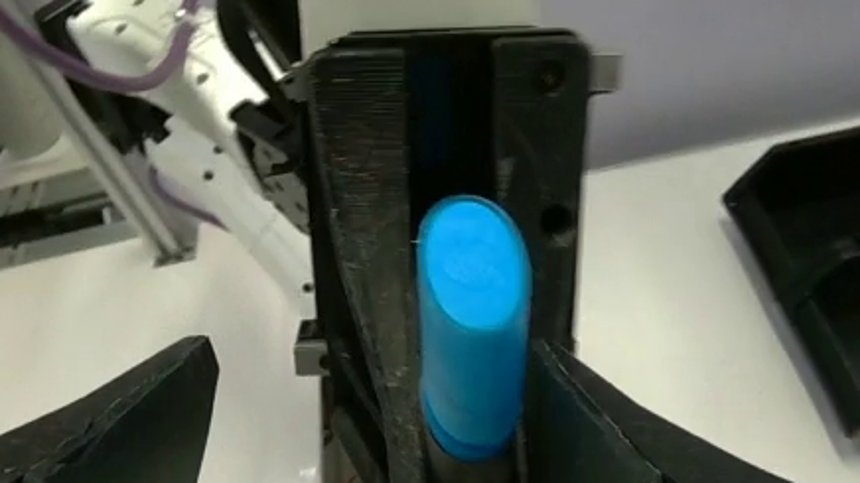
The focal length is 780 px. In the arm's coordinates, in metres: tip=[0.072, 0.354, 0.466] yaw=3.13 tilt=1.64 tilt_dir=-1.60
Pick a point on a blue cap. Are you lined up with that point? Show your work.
Blue cap: pixel (472, 253)
Going straight down, the gripper lands at: (383, 397)
Offset right in the image: about 0.026 m
Offset up in the image: about -0.013 m (as if seen from straight overhead; perspective puts the point's pixel above the landing spot)
Image right, in the arm's axes = (cos(yaw), sin(yaw)) = (cos(3.13), sin(3.13)) = (-1.000, 0.012)
Image up, in the arm's axes = (-sin(yaw), cos(yaw)) = (-0.012, -1.000)
Move = offset right * image right + offset up * image up = 0.026 * (-1.000, 0.012) + (-0.013) * (-0.012, -1.000) = (-0.026, 0.013) m
Goal = tip + move = (0.072, 0.354) + (-0.026, 0.013) = (0.046, 0.367) m
Length of the move = sqrt((-0.026)^2 + 0.013^2) = 0.029 m
Lined up (within 0.02 m)? 0.029 >= 0.02, so no
